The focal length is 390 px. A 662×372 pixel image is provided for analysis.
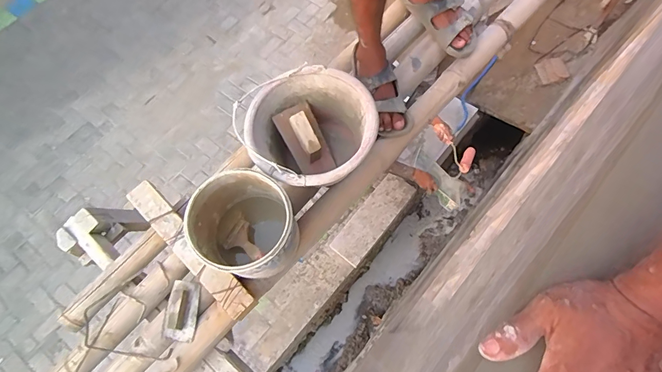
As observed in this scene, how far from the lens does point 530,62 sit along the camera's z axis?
240.6 cm

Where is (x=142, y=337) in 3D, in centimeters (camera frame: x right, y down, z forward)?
(-37.2, 29.9, 76.2)

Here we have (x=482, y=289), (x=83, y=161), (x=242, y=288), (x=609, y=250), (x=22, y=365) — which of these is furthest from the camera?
(x=83, y=161)

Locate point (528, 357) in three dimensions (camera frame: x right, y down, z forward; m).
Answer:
(0.143, 0.125, 0.281)

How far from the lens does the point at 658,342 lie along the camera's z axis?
0.258 meters

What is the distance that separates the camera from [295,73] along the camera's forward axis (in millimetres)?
763

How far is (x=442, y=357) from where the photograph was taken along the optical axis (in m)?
0.486

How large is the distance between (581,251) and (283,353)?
196.5cm

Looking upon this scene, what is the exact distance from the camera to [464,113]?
2.133 m

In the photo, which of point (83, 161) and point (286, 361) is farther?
point (83, 161)

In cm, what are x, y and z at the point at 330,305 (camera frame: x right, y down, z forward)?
(-0.4, 68.5, 221.9)

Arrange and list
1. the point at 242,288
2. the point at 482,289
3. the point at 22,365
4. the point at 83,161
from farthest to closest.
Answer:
the point at 83,161, the point at 22,365, the point at 242,288, the point at 482,289

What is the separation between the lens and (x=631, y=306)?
10.22 inches

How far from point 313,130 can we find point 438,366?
0.497 metres

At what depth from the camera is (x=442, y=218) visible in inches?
98.21

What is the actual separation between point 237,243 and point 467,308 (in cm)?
44.0

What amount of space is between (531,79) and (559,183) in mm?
2077

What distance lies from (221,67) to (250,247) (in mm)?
2257

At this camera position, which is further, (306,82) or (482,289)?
(306,82)

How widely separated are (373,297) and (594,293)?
218.8 centimetres

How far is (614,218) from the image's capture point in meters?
0.326

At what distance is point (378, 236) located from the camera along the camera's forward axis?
2095 millimetres
